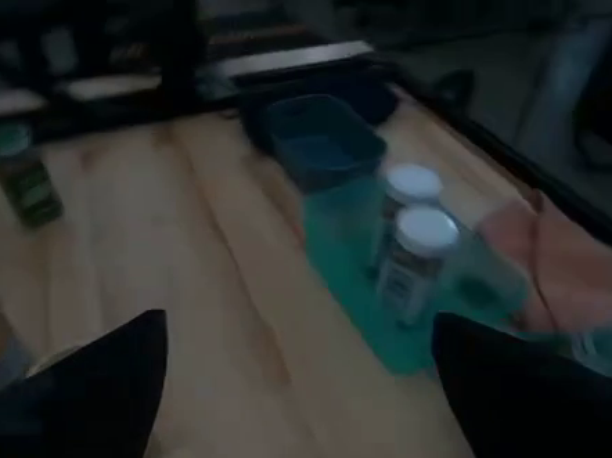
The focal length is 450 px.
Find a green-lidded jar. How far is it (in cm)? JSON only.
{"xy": [7, 140], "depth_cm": 44.2}
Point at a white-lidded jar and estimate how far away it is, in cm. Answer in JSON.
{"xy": [425, 229], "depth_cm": 34.2}
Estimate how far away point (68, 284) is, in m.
0.449
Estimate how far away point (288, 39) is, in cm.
298.7
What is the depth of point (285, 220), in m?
0.513
